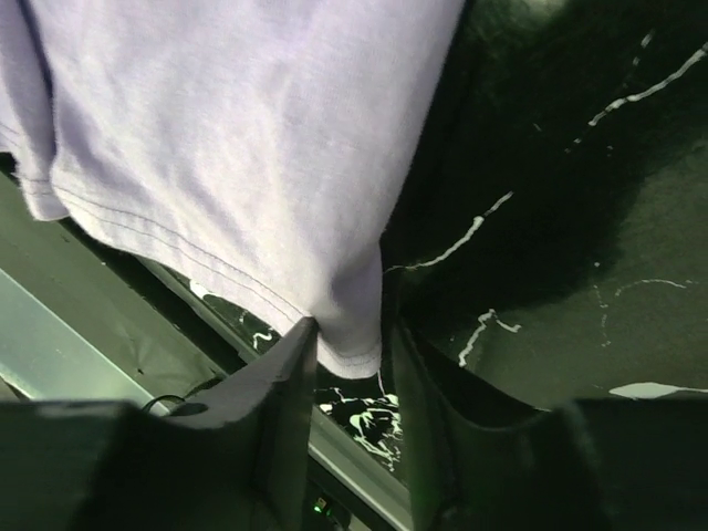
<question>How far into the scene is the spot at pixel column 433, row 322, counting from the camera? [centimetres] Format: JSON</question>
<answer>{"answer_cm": 14.3}</answer>
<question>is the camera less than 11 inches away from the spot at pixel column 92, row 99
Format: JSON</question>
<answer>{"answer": true}</answer>
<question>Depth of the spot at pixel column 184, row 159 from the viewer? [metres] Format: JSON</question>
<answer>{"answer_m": 0.128}</answer>
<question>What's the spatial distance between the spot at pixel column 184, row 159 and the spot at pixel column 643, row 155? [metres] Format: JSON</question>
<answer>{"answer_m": 0.117}</answer>
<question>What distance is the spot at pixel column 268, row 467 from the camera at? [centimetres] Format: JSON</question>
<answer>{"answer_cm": 6.0}</answer>
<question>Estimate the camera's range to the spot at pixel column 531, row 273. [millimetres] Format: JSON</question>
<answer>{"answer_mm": 114}</answer>
